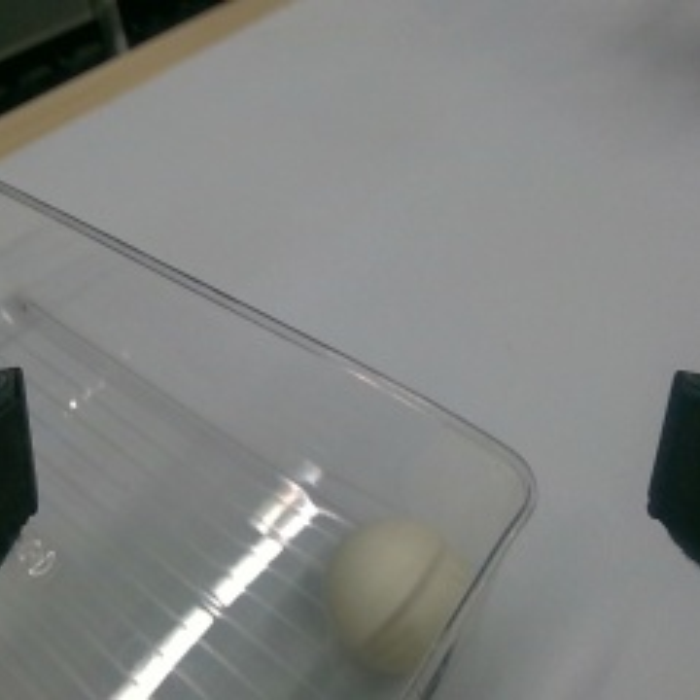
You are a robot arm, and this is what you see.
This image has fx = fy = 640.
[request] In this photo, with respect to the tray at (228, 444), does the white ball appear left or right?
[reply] Right
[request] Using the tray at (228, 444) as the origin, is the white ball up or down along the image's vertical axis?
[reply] Down
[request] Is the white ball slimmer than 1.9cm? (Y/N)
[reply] N
